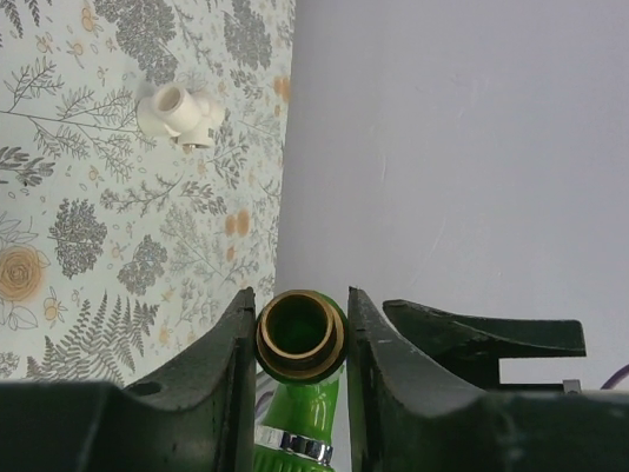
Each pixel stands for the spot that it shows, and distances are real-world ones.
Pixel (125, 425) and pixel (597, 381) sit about 84.2 centimetres from each other.
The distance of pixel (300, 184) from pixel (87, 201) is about 49.9 centimetres.
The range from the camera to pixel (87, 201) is 37.4 centimetres.
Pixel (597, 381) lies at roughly 71.3 centimetres from the camera.
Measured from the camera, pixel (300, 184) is 84.2 centimetres away.
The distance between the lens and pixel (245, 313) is 12.3 centimetres.
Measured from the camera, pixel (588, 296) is 71.6 centimetres away.
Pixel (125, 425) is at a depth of 4.0 centimetres.
